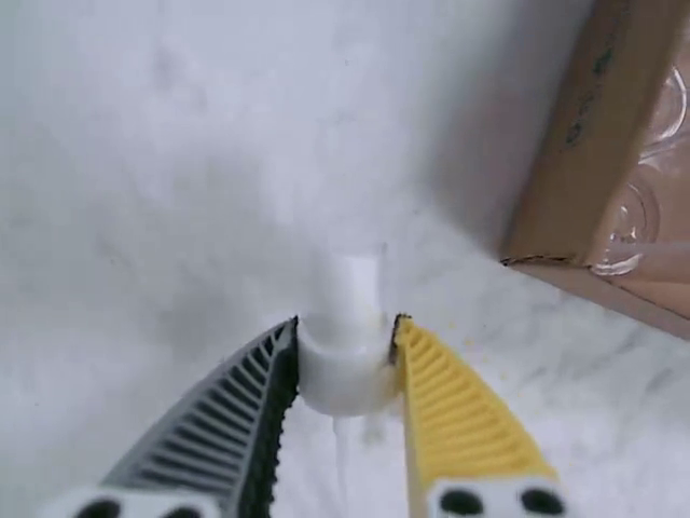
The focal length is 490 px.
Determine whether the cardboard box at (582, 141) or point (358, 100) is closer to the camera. cardboard box at (582, 141)
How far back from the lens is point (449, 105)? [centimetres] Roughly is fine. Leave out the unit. 17
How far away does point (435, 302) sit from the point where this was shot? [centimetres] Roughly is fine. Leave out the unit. 16
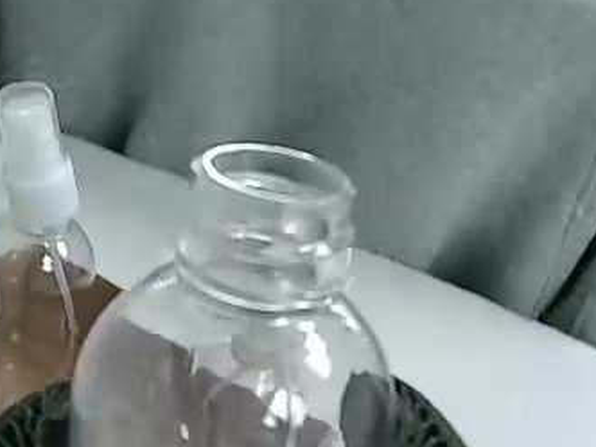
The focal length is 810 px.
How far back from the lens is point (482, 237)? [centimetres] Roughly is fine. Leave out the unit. 48
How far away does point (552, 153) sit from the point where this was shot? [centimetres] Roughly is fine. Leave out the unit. 43
